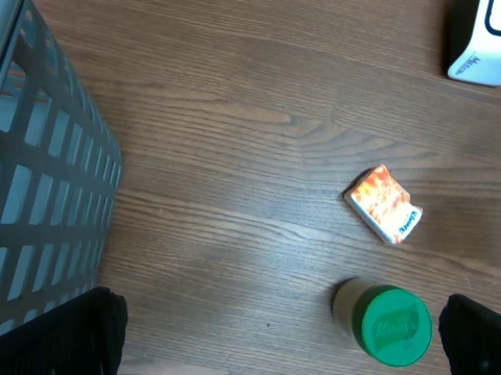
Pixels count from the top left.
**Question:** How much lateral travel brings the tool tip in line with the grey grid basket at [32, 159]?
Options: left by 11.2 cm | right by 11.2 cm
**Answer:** left by 11.2 cm

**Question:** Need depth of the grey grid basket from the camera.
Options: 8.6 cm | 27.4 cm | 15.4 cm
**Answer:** 15.4 cm

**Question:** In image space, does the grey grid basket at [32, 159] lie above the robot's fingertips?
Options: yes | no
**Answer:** yes

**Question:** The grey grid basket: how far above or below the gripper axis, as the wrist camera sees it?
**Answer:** up by 1.6 cm

